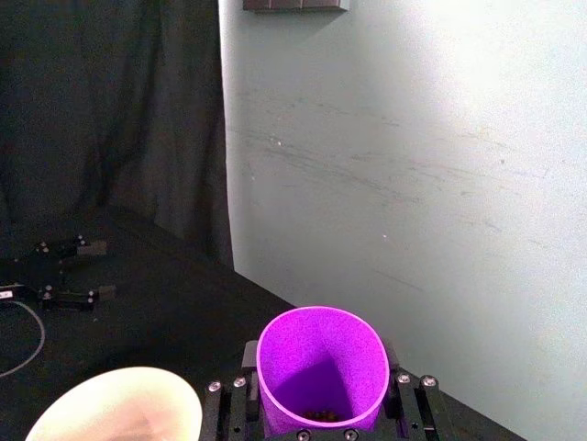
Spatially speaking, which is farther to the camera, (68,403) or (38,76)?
(38,76)

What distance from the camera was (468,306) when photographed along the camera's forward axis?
2.322 ft

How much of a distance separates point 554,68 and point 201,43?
712 mm

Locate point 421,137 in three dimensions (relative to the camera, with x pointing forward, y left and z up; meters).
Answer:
(0.683, -0.244, 0.158)

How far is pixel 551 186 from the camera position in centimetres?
57.2

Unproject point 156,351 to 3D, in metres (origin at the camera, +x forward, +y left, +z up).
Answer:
(0.484, 0.184, -0.176)

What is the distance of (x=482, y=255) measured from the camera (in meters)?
0.665

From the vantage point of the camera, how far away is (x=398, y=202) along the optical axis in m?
0.745

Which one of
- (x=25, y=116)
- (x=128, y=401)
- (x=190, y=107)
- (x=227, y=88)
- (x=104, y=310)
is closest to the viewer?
(x=128, y=401)

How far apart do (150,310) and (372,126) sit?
21.23 inches

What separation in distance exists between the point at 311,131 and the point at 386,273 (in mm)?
365

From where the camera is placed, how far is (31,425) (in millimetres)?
375

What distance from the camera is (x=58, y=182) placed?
0.812m

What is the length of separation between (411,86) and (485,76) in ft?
0.414

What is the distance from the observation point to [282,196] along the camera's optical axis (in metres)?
0.945

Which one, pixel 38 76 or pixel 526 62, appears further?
pixel 38 76

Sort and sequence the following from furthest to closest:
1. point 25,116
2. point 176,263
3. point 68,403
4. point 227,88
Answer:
1. point 227,88
2. point 25,116
3. point 176,263
4. point 68,403

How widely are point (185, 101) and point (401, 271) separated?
0.659 meters

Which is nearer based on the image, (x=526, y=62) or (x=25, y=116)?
(x=526, y=62)

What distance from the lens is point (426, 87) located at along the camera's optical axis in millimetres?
656

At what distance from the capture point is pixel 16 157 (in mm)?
744

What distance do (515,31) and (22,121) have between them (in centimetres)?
91.6

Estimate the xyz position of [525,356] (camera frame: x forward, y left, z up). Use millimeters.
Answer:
(664, -431, -252)
